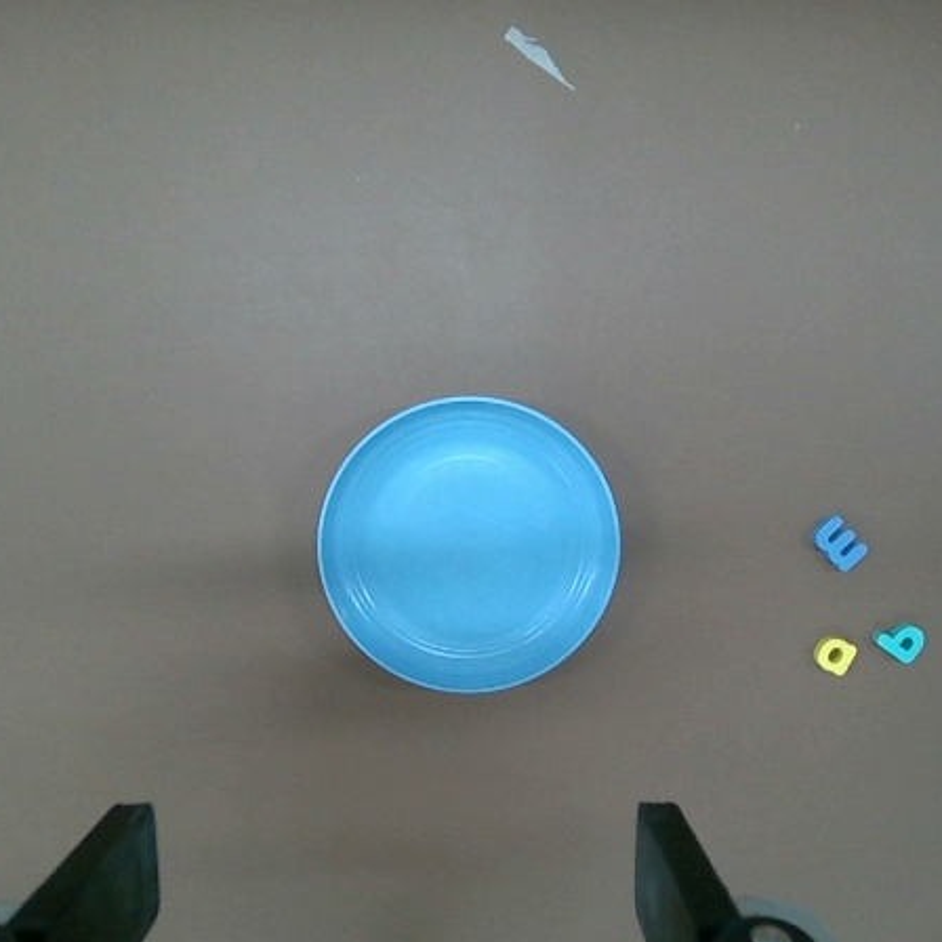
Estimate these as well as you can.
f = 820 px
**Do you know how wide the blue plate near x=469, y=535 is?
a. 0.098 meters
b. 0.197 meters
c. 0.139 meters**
b

